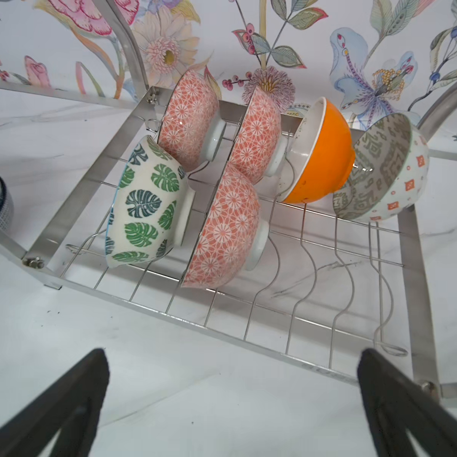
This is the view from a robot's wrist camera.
Input: Which is farther out, the orange bowl at pixel column 320, row 156 or the pink bowl at pixel column 231, row 242?
Output: the orange bowl
Input: The pink bowl at pixel column 231, row 242 length (meters)?
Output: Around 0.084 meters long.
